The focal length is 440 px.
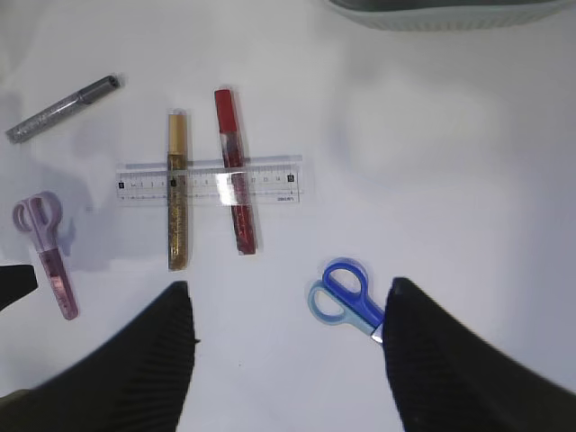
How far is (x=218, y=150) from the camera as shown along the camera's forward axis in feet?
1.172

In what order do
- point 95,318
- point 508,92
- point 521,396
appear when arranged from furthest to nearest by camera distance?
point 95,318 → point 508,92 → point 521,396

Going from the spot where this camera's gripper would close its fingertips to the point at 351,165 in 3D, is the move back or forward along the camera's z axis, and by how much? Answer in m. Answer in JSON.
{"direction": "forward", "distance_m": 0.203}

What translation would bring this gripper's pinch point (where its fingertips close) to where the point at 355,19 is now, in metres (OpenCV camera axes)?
(0.037, -0.122, 0.118)

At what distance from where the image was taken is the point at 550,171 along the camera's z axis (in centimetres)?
28.3

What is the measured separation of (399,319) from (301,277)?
9.73 inches

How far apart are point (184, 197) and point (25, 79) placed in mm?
198

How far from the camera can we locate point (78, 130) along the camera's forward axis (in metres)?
0.401

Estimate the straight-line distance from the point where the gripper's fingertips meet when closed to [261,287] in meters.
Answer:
0.245

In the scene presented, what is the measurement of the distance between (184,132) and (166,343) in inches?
11.33

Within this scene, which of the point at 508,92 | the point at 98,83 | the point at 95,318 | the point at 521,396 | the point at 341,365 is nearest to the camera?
the point at 521,396

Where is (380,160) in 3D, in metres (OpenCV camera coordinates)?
(0.065, -0.028, 0.317)

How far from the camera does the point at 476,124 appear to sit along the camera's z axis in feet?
0.963

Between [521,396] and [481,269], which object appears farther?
[481,269]

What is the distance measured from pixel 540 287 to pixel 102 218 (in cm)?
35.6

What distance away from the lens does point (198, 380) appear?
0.393 metres

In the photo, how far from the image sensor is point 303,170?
1.105ft

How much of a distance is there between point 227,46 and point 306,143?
0.323 ft

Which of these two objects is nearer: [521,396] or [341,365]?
[521,396]

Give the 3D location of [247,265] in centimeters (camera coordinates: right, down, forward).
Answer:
(-3.5, 5.4, 36.2)

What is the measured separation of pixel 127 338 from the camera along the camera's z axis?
87 millimetres

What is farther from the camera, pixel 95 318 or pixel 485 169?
pixel 95 318

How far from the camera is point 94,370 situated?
7.6cm

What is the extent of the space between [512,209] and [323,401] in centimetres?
20.6

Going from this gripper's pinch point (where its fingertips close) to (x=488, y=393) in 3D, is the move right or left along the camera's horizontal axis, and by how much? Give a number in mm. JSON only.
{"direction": "right", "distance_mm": 31}

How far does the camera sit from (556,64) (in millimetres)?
275

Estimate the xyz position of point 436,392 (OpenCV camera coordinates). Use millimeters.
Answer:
(27, 36, 84)
